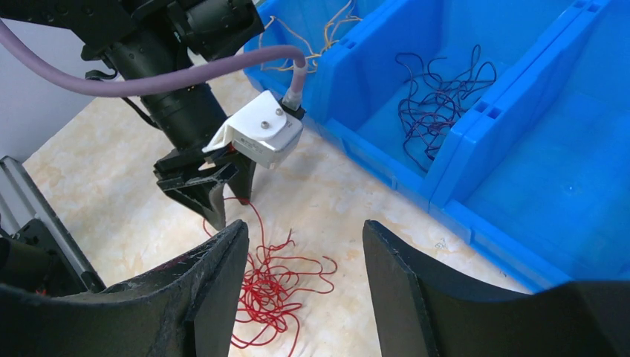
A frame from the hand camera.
range to pixel x=336, y=97:
0.341 m.
pixel x=132, y=74 camera depth:
0.247 m.
farther target (pixel x=174, y=119, pixel x=470, y=200):
Pixel x=470, y=200.
pixel x=553, y=15 z distance from camera:
0.310 m.
pixel x=538, y=115 camera depth:
0.333 m.
lens-to-pixel x=556, y=114 distance:
0.343 m.
